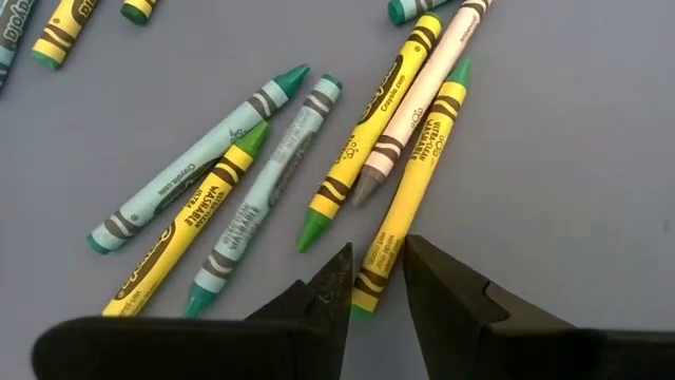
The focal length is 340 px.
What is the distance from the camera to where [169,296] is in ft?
0.34

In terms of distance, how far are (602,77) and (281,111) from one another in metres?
0.10

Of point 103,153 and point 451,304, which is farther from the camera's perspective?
point 103,153

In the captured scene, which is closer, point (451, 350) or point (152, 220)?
point (451, 350)

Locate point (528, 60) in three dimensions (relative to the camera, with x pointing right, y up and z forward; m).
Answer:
(0.061, 0.043, 0.110)

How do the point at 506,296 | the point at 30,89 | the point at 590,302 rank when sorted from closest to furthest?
the point at 506,296
the point at 590,302
the point at 30,89

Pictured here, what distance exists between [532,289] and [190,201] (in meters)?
0.10

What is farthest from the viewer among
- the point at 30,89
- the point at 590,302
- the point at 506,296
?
the point at 30,89

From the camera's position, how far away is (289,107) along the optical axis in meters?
0.11

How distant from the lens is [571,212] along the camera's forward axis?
102 mm

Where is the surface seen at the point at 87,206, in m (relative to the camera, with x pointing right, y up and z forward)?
(-0.082, -0.004, 0.110)

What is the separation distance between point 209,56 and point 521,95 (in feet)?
0.34

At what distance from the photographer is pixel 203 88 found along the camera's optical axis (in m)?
0.11

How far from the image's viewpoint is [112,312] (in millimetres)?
99

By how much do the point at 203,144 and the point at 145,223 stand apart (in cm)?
3.1

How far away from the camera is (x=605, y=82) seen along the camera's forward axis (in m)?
0.11

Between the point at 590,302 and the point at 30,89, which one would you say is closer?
the point at 590,302

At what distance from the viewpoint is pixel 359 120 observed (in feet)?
0.36

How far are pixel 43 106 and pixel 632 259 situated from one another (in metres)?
0.20

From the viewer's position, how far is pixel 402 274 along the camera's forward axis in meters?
0.10

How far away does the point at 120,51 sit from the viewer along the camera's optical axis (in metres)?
0.12

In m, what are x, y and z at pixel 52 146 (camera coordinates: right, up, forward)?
(-0.097, 0.016, 0.114)

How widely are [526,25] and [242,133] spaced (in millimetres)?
100
